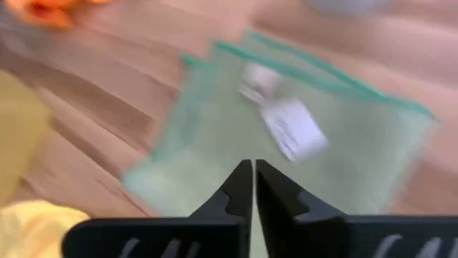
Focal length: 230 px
Query: How wide do my fingers need to spread to hold the white tag at x=301, y=140? A rough figure will do. Write numbers in words.
Result: Four centimetres.
Query: Need to know how long the white tag at x=301, y=140 is before moving on. A rough figure will do. Write numbers in words.
Result: Six centimetres.
Query: how far away is the yellow cloth at x=37, y=221 from the white tag at x=301, y=140
A rough figure will do. Write numbers in words.
Result: Thirty-four centimetres.
